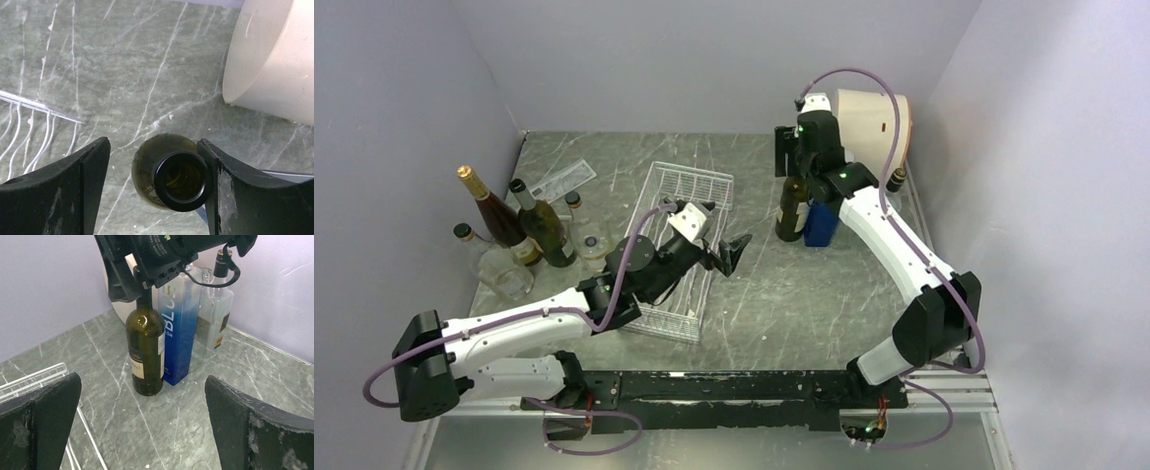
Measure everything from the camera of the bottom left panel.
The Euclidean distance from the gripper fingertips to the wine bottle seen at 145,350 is 0.25 metres.
